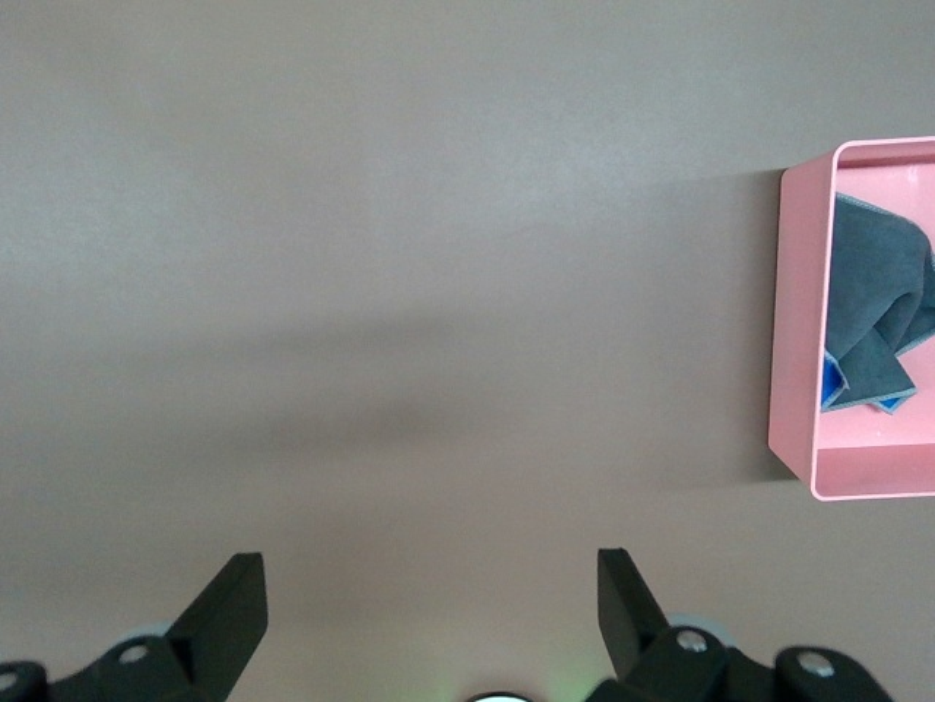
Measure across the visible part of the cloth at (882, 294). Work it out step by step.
Physical span: about 19.7 cm
Edges: (875, 406), (888, 212)
Span in the image = sqrt((888 - 875)^2 + (406 - 212)^2) = 194 px
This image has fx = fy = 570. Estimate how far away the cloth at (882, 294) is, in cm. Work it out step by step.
Depth = focal length * physical span / span in the image = 570 * 19.7 / 194 = 57.9 cm
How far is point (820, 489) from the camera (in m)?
0.542
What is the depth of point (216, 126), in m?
0.567
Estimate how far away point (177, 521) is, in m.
0.660
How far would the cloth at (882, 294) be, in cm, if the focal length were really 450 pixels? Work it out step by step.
Depth = focal length * physical span / span in the image = 450 * 19.7 / 194 = 45.7 cm
